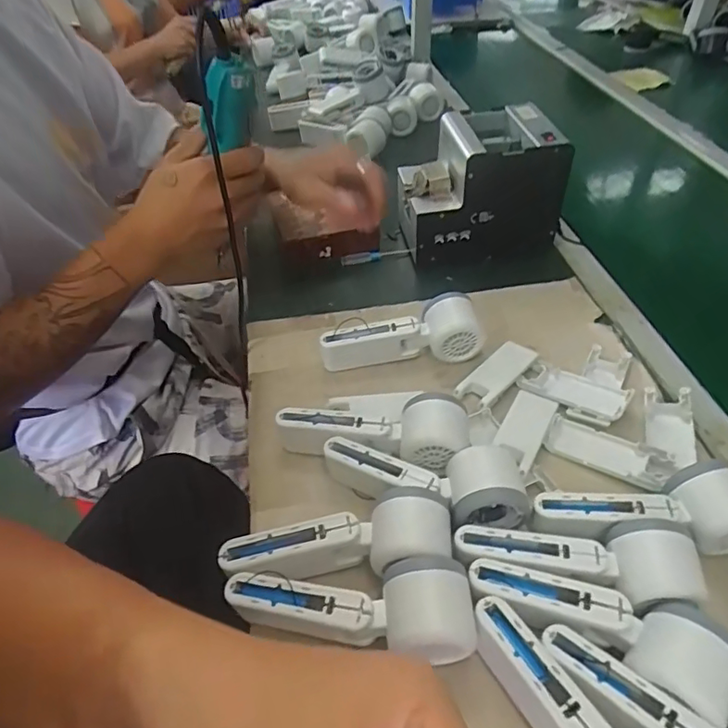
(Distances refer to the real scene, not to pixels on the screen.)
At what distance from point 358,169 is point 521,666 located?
0.470 metres

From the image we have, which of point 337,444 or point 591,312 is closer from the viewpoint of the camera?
point 337,444

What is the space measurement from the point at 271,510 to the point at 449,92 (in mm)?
966

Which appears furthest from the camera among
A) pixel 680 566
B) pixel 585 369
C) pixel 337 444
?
pixel 585 369

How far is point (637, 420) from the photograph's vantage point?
507 millimetres

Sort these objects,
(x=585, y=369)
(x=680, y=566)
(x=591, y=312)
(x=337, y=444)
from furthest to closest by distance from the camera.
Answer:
(x=591, y=312)
(x=585, y=369)
(x=337, y=444)
(x=680, y=566)

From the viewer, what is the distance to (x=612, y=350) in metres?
0.569

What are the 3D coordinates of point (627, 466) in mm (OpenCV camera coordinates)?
(228, 88, 467)

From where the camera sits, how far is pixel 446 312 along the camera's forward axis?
1.824 feet

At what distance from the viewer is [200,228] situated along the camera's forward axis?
0.520 meters

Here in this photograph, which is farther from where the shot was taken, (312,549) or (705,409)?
(705,409)

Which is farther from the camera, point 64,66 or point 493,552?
point 64,66

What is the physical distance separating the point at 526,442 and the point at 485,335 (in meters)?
0.129

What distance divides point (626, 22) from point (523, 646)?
1.608 m

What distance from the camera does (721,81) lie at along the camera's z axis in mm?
1224

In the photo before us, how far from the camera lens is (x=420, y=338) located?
1.854ft

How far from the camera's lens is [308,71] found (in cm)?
106.4

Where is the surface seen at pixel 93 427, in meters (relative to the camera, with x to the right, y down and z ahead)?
(-0.336, 0.079, 0.671)

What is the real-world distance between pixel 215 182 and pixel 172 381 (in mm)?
339

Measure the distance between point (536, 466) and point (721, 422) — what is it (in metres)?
0.178

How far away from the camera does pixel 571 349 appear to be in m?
0.571

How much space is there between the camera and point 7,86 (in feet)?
1.659

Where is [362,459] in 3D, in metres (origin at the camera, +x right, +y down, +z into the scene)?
(-0.001, 0.080, 0.450)
